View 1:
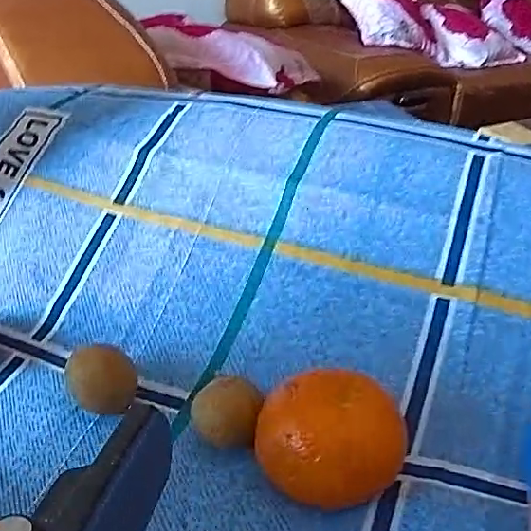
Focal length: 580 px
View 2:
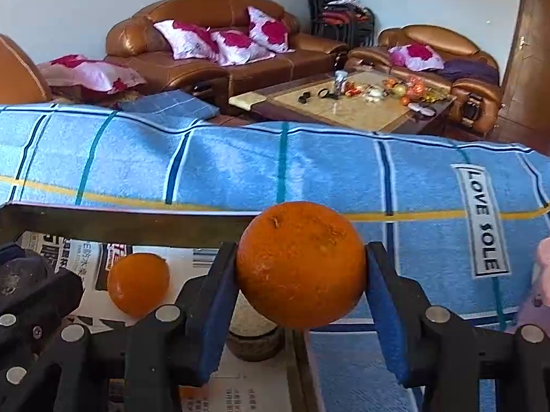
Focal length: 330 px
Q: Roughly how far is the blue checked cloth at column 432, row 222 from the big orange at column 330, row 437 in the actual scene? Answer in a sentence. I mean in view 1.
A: The blue checked cloth at column 432, row 222 and the big orange at column 330, row 437 sit about 11.8 cm from each other.
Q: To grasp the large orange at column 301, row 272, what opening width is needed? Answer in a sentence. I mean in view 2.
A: The physical width of the large orange at column 301, row 272 comes out to 4.3 cm.
